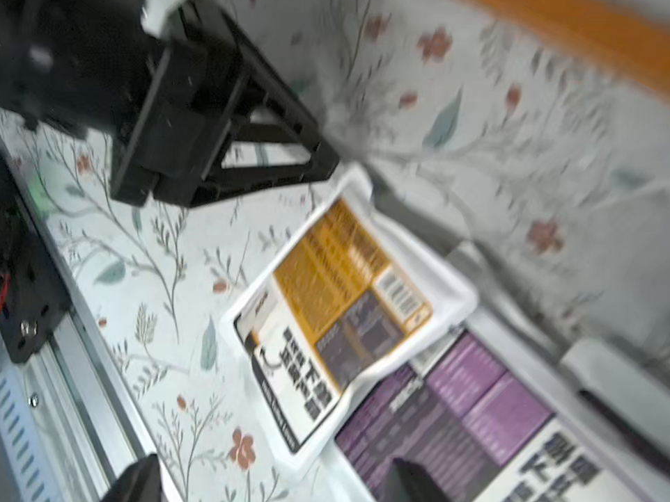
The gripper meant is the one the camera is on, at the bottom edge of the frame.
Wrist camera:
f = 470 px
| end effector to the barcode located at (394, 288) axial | 4.2 inches |
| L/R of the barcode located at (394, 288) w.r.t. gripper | right |
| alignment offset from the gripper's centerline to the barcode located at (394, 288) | 1.9 inches right, 1.1 inches down |
